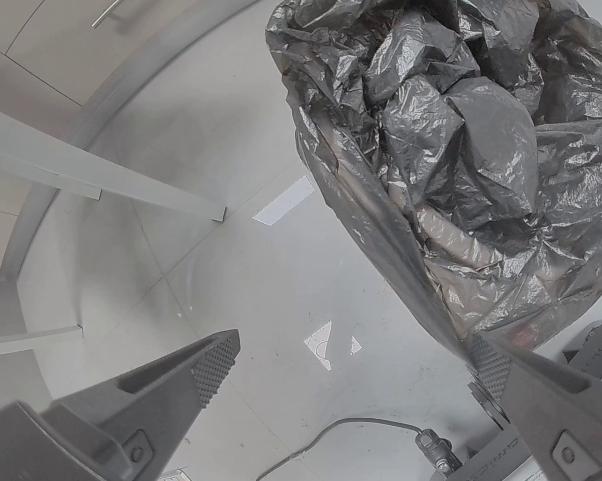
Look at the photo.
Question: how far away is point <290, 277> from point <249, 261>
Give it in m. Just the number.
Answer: 0.072

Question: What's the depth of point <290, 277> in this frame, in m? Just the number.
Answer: 0.368

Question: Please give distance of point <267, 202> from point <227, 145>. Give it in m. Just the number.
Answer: 0.141

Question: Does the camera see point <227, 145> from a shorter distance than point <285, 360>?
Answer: No

